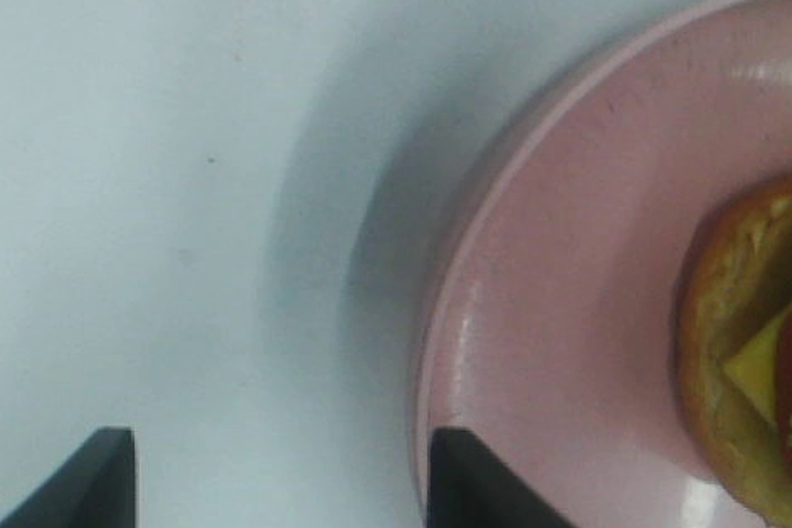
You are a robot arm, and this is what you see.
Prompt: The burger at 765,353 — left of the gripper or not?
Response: No.

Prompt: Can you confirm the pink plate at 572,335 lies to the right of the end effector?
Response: Yes.

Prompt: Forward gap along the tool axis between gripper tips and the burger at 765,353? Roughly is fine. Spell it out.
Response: Seventy-seven millimetres.

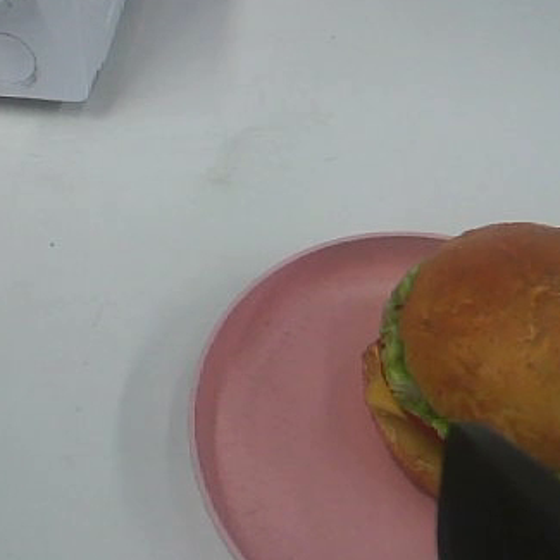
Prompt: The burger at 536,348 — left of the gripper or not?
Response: No.

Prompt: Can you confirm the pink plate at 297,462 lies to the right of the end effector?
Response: Yes.

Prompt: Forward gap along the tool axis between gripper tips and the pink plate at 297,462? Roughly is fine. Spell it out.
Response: Two hundred twenty-one millimetres.

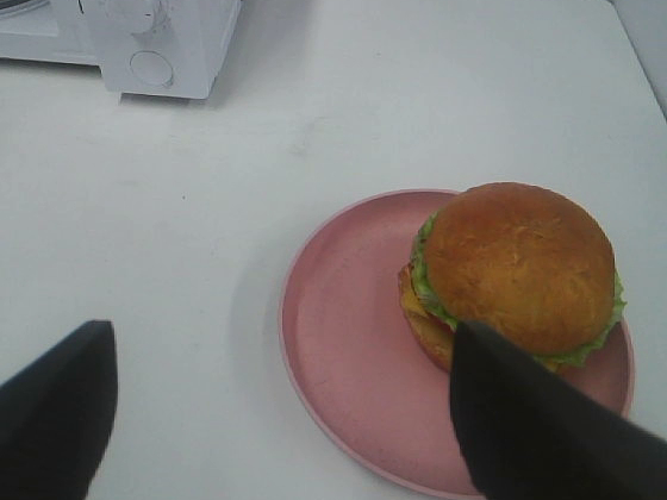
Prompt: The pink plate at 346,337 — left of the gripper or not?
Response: No.

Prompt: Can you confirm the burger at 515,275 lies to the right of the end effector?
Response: Yes.

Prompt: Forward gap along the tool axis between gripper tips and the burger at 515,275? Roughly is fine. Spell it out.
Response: One hundred seventy-one millimetres.

